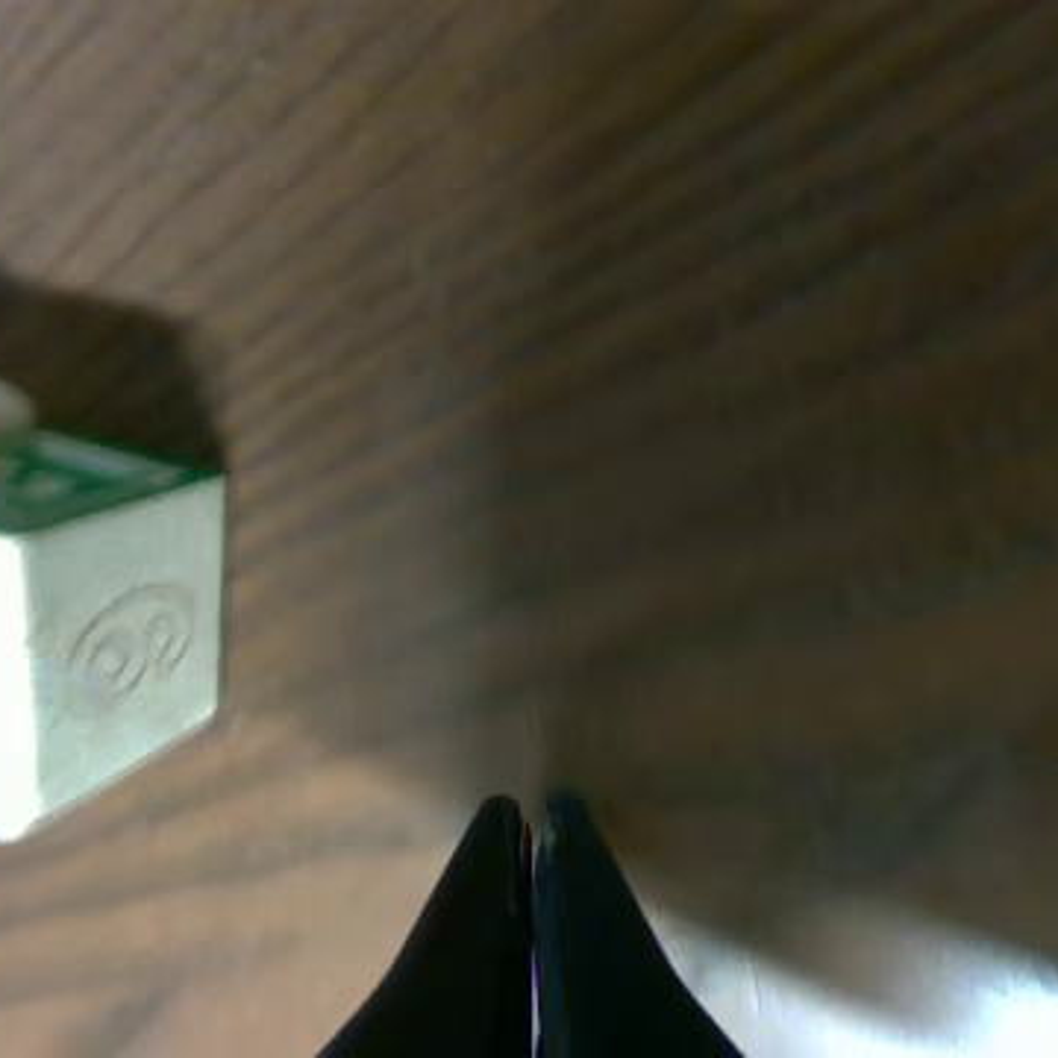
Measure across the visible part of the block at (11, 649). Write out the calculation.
True size ≈ 4.4 cm
Edge pixels: (11, 433), (11, 839)
Size in pixels = 839 − 433 = 406 px
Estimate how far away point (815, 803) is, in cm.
8.7
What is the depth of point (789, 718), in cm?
8.6
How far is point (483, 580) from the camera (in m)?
0.096
